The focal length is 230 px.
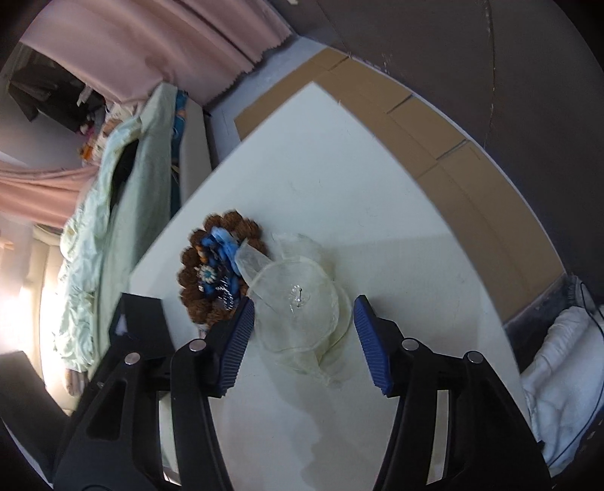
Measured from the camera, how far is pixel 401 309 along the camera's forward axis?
0.384 feet

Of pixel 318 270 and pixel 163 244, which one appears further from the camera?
pixel 163 244

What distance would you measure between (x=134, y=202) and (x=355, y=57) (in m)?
1.059

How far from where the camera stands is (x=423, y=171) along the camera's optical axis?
561 millimetres

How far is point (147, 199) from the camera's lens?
521 millimetres

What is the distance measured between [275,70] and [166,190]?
1055mm

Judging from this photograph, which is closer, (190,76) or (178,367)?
(178,367)

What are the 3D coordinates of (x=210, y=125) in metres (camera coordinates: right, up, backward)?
(-0.617, 0.780, -1.319)

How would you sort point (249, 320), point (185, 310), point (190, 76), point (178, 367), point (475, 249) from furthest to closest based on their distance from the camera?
point (190, 76)
point (475, 249)
point (185, 310)
point (249, 320)
point (178, 367)

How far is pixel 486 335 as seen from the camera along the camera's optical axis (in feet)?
0.281

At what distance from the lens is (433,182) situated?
540 millimetres

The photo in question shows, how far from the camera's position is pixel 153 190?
1.827 feet

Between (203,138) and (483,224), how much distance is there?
123.7 centimetres

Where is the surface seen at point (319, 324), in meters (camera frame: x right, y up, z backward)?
(0.009, -0.047, -0.126)

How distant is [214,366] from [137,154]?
0.860 metres

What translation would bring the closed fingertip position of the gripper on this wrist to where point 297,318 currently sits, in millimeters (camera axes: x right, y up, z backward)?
(-4, -8, -1)

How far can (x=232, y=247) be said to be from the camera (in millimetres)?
151

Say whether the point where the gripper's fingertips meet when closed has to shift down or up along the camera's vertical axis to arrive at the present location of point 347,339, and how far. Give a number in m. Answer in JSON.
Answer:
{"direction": "down", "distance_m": 0.022}

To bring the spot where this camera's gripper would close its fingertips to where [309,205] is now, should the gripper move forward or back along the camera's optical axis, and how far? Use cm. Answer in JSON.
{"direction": "forward", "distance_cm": 4.0}

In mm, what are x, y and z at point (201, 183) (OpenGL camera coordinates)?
(-386, 224, -804)

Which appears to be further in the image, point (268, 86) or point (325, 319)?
point (268, 86)

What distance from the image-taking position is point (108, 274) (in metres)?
0.496

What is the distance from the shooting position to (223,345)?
3.03 inches

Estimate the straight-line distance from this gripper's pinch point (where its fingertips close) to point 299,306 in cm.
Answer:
0.4

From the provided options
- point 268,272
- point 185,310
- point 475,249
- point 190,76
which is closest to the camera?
point 268,272

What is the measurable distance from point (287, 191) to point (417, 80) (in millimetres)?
706

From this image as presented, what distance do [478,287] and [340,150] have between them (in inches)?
5.23
